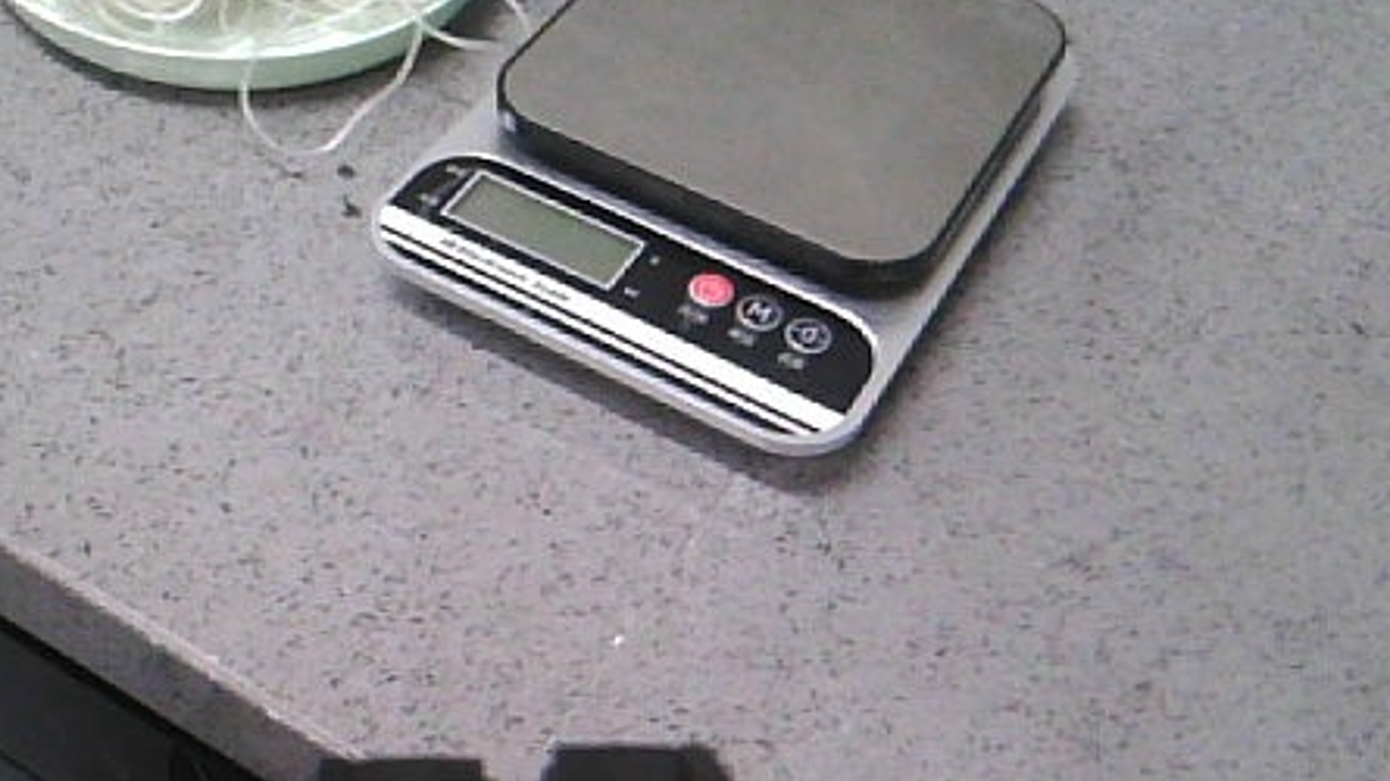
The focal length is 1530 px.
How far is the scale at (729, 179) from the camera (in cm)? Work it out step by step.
Actual size ≈ 14.2 cm
Edge pixels: (525, 42), (963, 261)
Size in pixels = √((963 - 525)² + (261 - 42)²) = 490 px
Depth = focal length × actual size / size in pixels = 1530 × 14.2 / 490 = 44.3 cm
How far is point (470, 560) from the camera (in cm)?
38.2
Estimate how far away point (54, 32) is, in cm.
48.7
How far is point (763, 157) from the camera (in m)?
0.43
